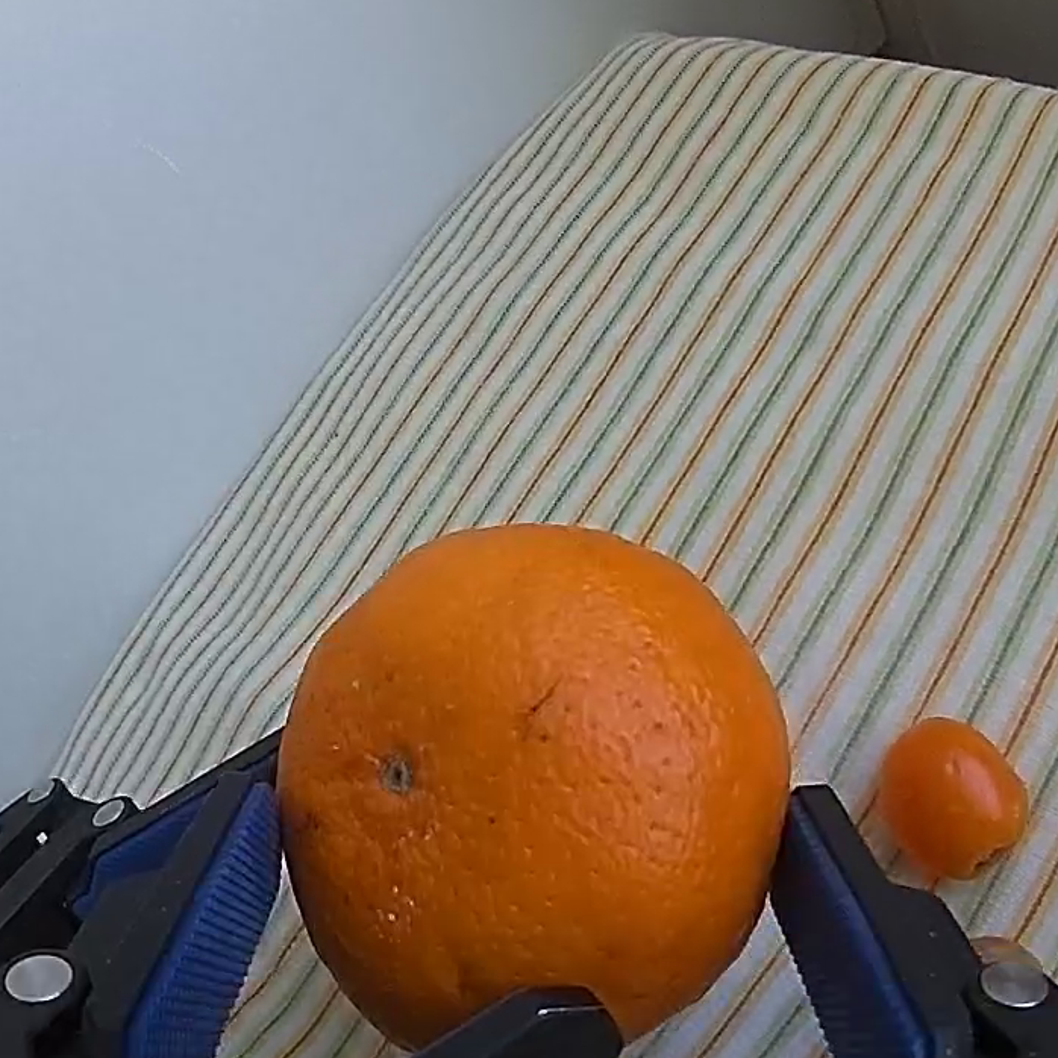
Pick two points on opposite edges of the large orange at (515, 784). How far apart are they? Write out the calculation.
Real size ≈ 6.0 cm
Endpoints: (278, 792), (787, 775)
Size in the image = √((787 − 278)² + (792 − 775)²) = 509 px
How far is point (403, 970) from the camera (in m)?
0.10
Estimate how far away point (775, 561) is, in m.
0.18
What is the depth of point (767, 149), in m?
0.23
